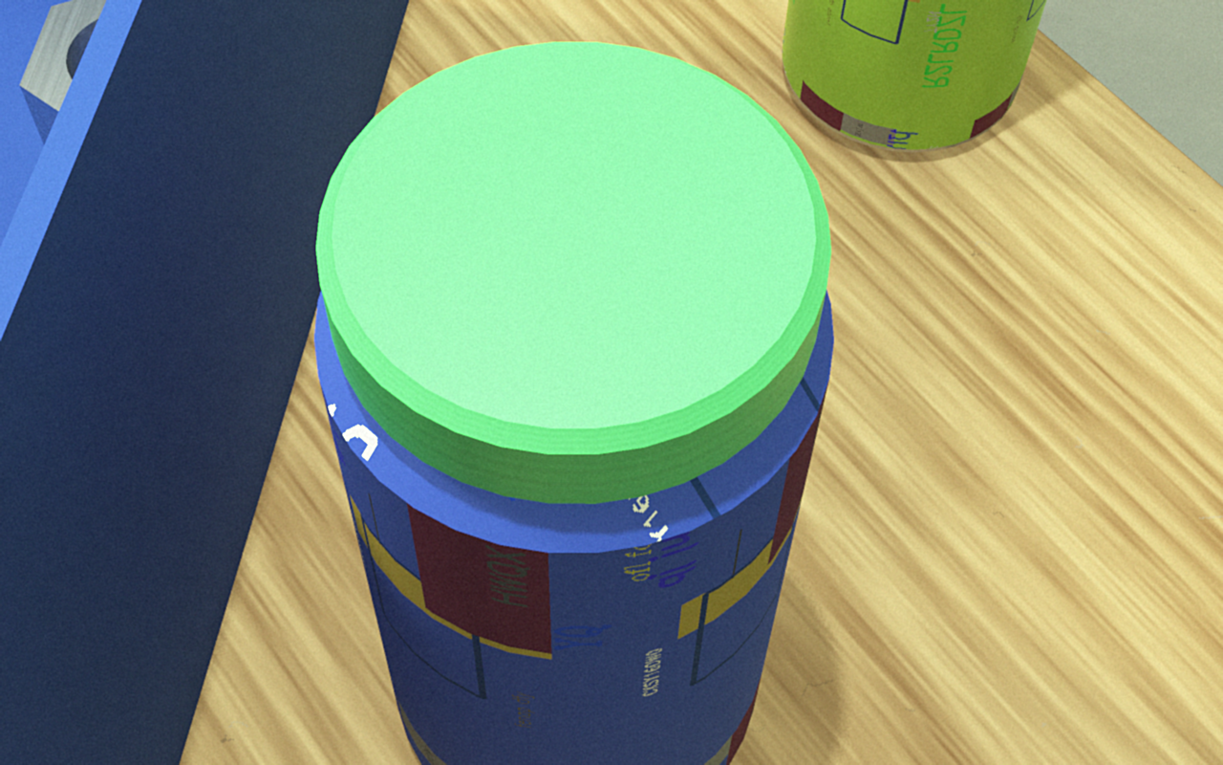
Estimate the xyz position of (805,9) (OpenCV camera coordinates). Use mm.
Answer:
(40, -77, 357)

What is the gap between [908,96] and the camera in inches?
13.99

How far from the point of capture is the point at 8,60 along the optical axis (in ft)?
1.252

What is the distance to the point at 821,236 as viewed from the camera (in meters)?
0.196

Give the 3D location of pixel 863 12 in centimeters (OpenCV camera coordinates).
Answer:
(5.0, -7.3, 34.1)

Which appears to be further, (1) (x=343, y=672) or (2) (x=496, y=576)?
(1) (x=343, y=672)

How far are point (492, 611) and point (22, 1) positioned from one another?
24.3 centimetres

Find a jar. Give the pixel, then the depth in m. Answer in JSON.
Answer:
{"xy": [574, 399], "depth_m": 0.183}

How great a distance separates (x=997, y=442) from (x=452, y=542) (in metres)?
0.166

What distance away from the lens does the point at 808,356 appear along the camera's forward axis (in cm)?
19.9

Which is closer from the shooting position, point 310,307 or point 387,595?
point 387,595

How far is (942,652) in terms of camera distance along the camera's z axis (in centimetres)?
31.3

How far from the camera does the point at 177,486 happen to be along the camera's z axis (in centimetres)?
27.7

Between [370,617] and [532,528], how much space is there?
12.7cm

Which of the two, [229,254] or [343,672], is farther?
[343,672]

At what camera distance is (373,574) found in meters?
0.237

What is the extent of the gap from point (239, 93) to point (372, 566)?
90mm

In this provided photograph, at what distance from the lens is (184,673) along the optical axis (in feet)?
0.969
